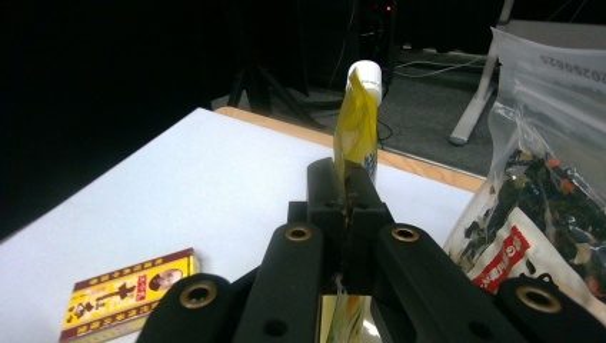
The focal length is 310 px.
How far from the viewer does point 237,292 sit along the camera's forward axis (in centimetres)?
5.9

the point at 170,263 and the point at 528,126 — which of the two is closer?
the point at 528,126

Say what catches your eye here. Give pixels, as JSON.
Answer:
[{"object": "white cap", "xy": [366, 77]}]

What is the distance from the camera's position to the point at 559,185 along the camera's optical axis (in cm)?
12.7

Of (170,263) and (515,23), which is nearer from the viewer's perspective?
(170,263)

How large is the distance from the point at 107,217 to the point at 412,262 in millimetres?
440

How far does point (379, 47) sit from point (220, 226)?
1555 mm

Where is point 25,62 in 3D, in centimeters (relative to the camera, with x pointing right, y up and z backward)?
(-72.1, 28.3, -80.3)

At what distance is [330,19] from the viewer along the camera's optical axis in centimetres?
136.6

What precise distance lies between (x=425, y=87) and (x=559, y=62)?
1748 millimetres

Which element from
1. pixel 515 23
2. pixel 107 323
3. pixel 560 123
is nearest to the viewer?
pixel 560 123

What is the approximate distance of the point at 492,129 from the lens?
17.1cm

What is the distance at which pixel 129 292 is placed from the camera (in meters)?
0.296

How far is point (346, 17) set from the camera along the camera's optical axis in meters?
1.347

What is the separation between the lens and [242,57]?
1445 millimetres

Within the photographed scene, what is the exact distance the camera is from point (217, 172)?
17.43 inches

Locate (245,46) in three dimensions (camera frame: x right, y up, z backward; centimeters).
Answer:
(-25.8, 56.2, -139.8)

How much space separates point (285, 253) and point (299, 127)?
0.472 meters
